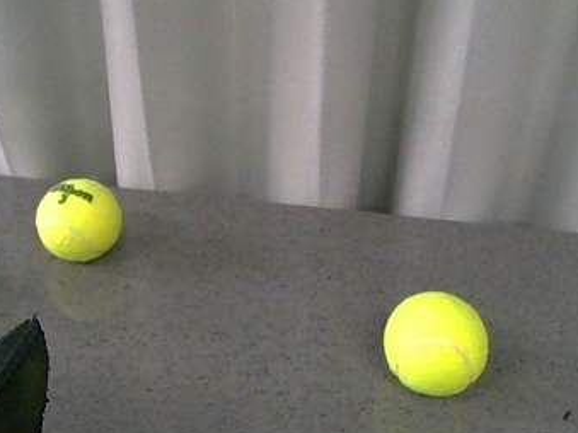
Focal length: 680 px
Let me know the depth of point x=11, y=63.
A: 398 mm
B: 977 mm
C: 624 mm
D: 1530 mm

C

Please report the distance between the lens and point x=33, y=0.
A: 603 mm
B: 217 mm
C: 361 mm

A

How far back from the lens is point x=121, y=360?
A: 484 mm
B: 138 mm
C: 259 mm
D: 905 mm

A

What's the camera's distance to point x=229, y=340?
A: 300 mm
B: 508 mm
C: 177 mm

B

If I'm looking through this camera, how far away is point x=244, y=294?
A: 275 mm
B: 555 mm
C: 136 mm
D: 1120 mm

B

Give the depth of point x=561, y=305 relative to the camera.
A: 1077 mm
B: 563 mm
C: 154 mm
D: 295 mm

B

